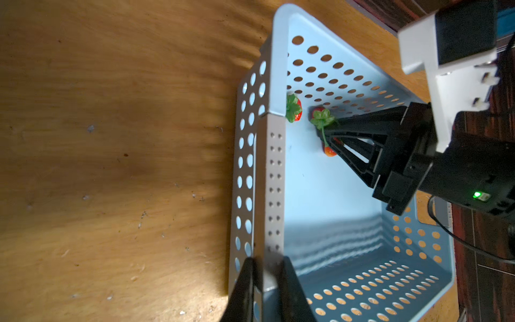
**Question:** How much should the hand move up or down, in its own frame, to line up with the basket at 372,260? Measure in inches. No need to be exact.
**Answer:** 6 in down.

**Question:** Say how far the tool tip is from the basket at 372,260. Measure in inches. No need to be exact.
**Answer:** 9 in.

